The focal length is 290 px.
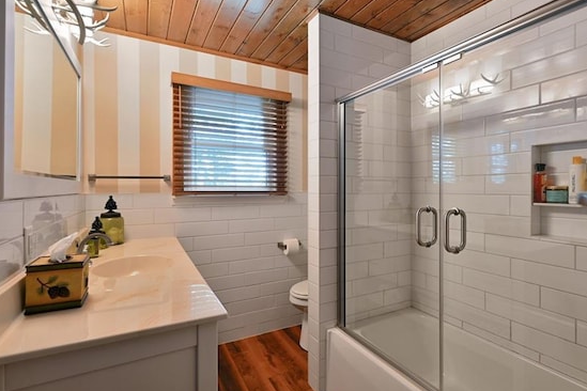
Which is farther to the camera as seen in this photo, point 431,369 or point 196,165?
point 196,165

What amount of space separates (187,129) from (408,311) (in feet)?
6.89

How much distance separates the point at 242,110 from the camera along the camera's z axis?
2.38 metres

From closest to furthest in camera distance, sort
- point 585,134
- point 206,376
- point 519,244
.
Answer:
point 206,376 → point 585,134 → point 519,244

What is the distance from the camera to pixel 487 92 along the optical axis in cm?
170

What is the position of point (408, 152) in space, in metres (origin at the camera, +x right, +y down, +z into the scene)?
(0.83, -0.31, 2.07)

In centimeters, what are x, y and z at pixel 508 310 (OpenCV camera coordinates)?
(124, 66, 167)

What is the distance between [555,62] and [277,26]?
5.23ft

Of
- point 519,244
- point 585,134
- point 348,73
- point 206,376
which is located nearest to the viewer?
point 206,376

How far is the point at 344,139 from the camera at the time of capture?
6.14 ft

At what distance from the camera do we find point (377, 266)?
6.82 ft

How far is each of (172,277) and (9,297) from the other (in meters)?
0.50

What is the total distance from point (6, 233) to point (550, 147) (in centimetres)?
229

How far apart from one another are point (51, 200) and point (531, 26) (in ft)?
6.65

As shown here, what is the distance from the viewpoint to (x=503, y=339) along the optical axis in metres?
1.69

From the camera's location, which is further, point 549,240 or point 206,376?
point 549,240

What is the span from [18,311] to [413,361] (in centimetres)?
176

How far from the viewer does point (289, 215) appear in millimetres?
2552

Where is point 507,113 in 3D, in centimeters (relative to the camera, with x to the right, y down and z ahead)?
(123, -47, 163)

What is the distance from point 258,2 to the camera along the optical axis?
5.64ft

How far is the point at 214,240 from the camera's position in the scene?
2.29 meters

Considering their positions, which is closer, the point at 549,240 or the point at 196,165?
the point at 549,240

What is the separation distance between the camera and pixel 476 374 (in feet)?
5.38
